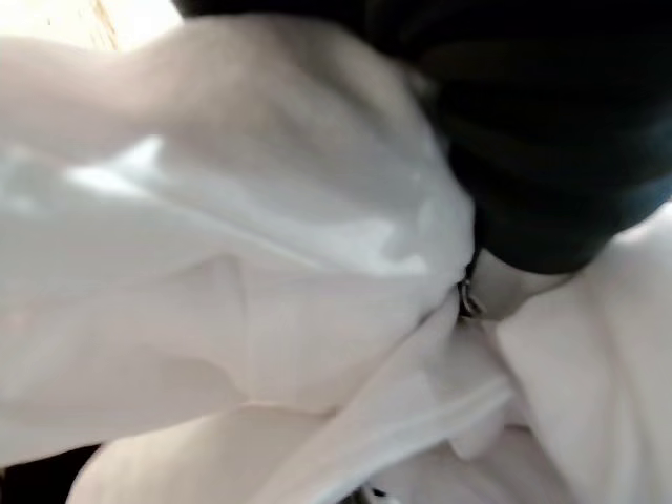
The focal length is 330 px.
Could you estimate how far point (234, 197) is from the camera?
0.197 feet

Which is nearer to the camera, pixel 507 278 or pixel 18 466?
pixel 507 278

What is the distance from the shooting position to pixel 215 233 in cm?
6.2

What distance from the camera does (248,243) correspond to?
0.064m

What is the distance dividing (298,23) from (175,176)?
0.036m

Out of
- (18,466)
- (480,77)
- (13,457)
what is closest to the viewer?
(480,77)

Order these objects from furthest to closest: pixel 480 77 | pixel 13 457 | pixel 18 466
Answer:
pixel 18 466 > pixel 13 457 > pixel 480 77

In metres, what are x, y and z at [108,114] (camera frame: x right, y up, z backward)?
(-0.042, 0.028, -0.059)

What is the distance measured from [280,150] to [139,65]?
3.1 cm

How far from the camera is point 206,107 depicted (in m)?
0.059

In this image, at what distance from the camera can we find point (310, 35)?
2.37 inches

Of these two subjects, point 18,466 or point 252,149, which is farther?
point 18,466

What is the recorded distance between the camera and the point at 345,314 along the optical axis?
2.77 inches

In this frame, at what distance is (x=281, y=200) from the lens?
2.42 inches

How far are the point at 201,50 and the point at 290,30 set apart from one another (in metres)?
0.017

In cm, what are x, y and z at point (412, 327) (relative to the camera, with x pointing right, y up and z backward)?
(1.5, -1.3, -7.4)

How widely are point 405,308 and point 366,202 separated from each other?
0.025 m

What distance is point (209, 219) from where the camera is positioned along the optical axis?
61 mm

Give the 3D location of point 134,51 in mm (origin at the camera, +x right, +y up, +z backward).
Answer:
(-40, 42, -63)

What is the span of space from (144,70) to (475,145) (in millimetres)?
62

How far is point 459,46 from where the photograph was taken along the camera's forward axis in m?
0.051

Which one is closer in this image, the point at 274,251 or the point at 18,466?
the point at 274,251
